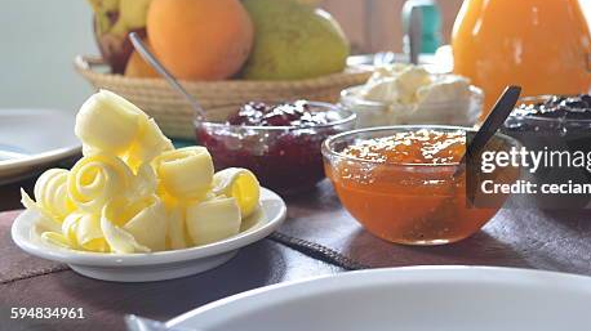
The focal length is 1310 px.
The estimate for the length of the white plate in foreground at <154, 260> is 16 cm.
